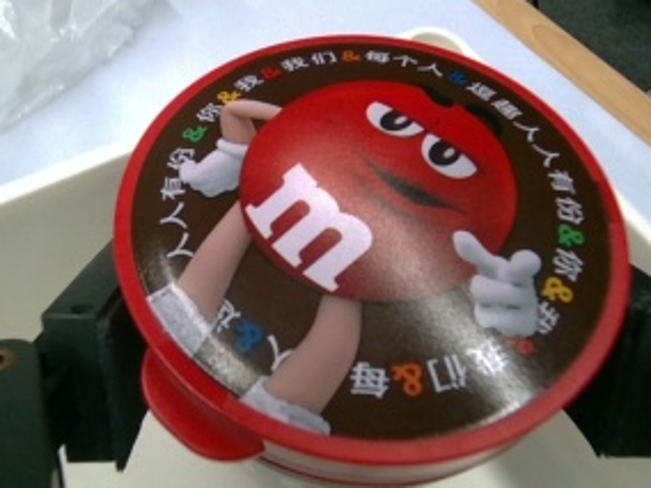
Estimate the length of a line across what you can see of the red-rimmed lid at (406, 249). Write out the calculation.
Physical size ≈ 5.6 cm
Endpoints: (115, 249), (624, 249)
Size in pixels = 624 - 115 = 509 px
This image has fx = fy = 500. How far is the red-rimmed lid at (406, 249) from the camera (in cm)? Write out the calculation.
Distance from the camera = focal length * physical size / size in pixels = 500 * 5.6 / 509 = 5.5 cm
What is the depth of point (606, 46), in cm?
129.7
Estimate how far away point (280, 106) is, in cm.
6.3
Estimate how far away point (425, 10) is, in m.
0.274
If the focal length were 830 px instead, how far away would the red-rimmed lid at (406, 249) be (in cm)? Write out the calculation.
Distance from the camera = focal length * physical size / size in pixels = 830 * 5.6 / 509 = 9.1 cm
